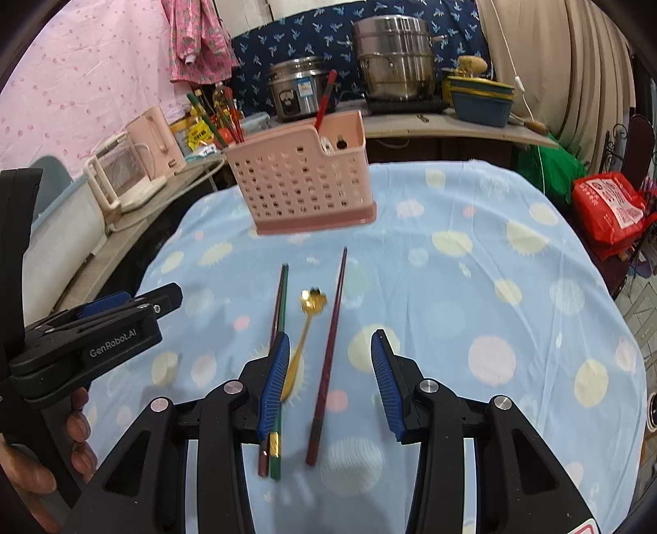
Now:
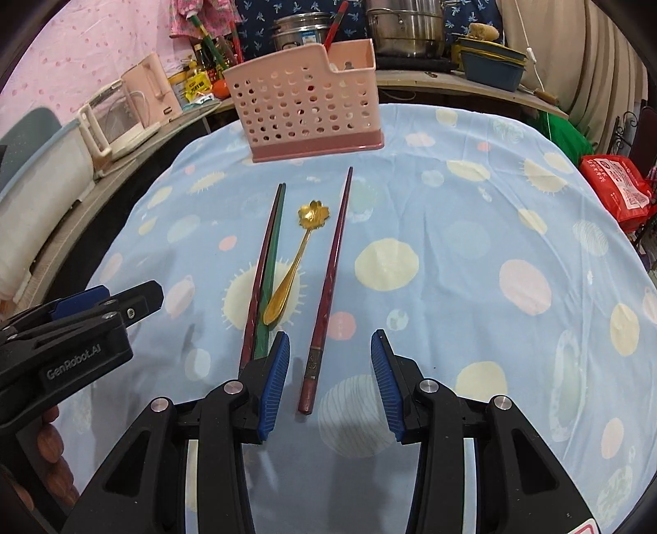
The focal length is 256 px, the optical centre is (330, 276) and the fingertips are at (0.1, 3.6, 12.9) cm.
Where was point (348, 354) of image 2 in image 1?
[344, 421]
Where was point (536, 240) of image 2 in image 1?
[509, 313]
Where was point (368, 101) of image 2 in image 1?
[359, 179]
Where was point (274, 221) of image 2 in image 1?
[280, 303]
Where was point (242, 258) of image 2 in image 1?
[255, 338]
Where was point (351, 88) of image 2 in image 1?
[343, 169]
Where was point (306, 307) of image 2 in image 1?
[310, 385]
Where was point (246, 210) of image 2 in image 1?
[254, 290]
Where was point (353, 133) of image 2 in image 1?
[347, 210]
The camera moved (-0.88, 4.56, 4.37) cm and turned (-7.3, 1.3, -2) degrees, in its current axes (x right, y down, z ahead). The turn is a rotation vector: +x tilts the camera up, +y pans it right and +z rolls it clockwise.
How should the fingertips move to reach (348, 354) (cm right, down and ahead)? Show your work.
Same point in image 1: (344, 421)
Lens distortion: too large to triangulate
Depth ≈ 14.5 cm
Right of the camera ≈ 1.1 cm
Down from the camera ≈ 4.6 cm
From the fingertips = (right, down, depth) − fingertips = (1.1, 4.6, 14.5) − (0.1, 3.6, 12.9) = (1.0, 1.0, 1.6) cm
Between the fingers? maybe
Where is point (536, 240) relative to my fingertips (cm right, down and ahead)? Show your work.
Same point in image 1: (509, 313)
Lens distortion: too large to triangulate
Depth ≈ 16.3 cm
Right of the camera ≈ 17.6 cm
Down from the camera ≈ -3.1 cm
From the fingertips = (right, down, depth) − fingertips = (17.6, -3.1, 16.3) − (0.1, 3.6, 12.9) = (17.5, -6.7, 3.4) cm
Between the fingers? no
